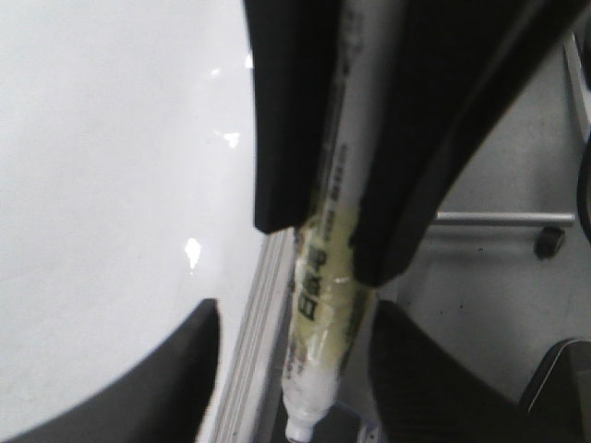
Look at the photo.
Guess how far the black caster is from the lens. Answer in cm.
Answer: 98.8 cm
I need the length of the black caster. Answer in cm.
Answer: 7.8 cm
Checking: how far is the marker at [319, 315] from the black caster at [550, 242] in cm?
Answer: 104.2 cm
